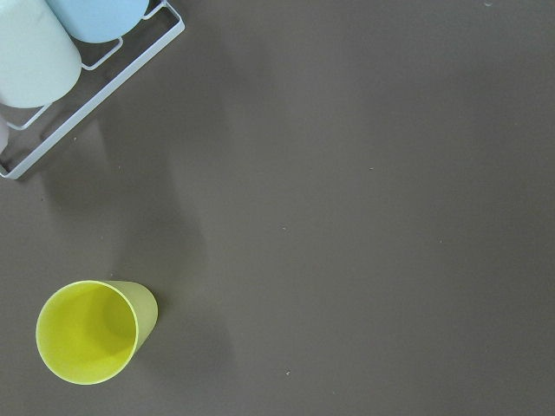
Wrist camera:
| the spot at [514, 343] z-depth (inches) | 15 |
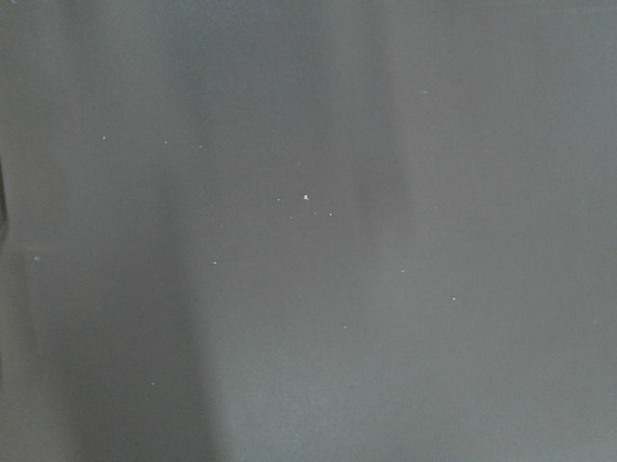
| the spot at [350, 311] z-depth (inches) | 12 |
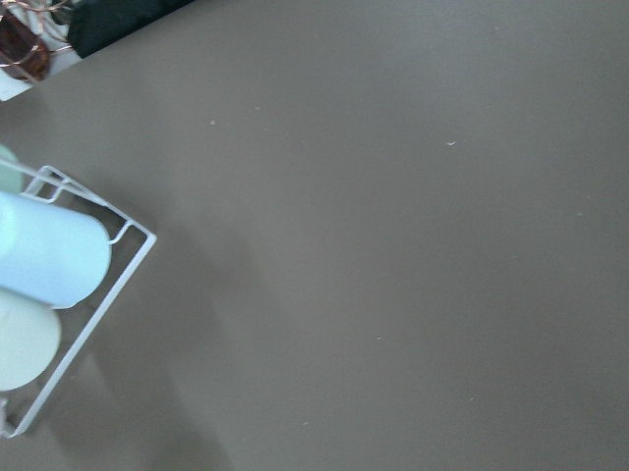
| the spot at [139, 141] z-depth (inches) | 18 |
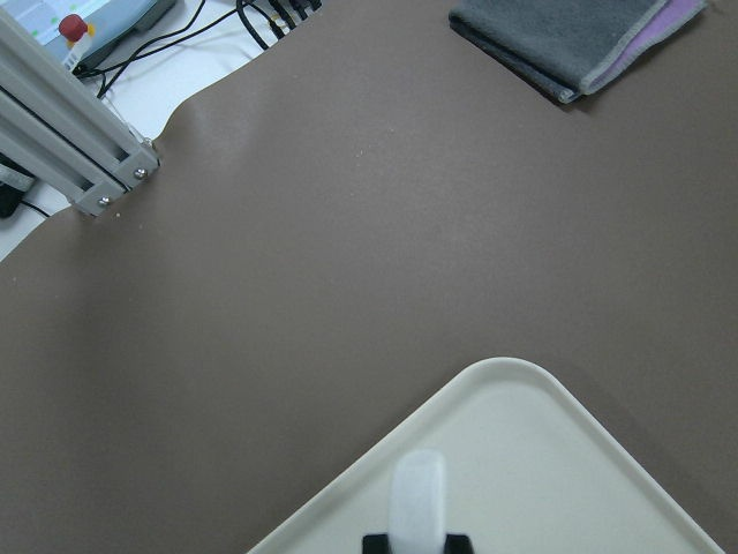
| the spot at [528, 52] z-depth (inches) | 14 |
